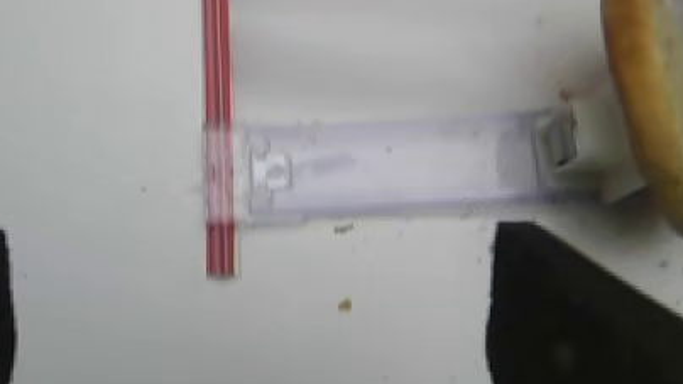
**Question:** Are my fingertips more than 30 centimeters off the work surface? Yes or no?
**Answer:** No.

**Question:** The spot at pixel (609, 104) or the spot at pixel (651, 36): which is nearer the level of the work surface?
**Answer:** The spot at pixel (609, 104).

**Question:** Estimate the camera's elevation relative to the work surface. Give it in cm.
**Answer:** About 30.4 centimeters.

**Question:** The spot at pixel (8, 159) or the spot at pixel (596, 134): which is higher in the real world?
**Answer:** The spot at pixel (596, 134).

